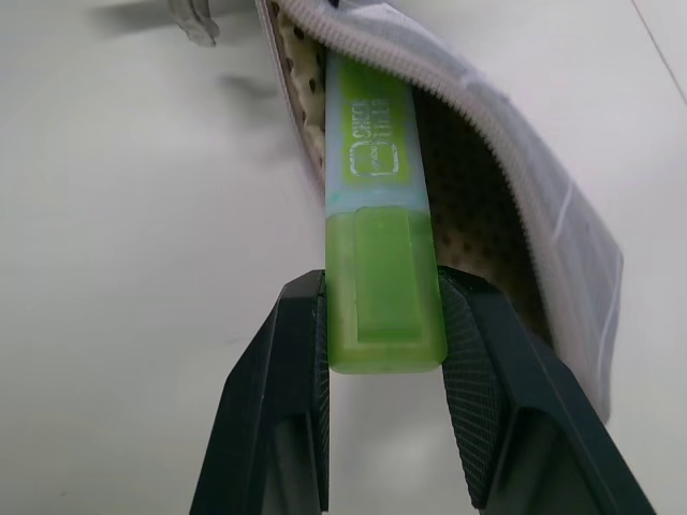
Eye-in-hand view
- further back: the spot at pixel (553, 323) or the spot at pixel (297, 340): spot at pixel (553, 323)
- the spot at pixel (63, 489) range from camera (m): 0.12
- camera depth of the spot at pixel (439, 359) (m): 0.08
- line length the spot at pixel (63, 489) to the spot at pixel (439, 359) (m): 0.12
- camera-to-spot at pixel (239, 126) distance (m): 0.17
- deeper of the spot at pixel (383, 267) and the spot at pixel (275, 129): spot at pixel (275, 129)
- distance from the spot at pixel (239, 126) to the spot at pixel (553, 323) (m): 0.13
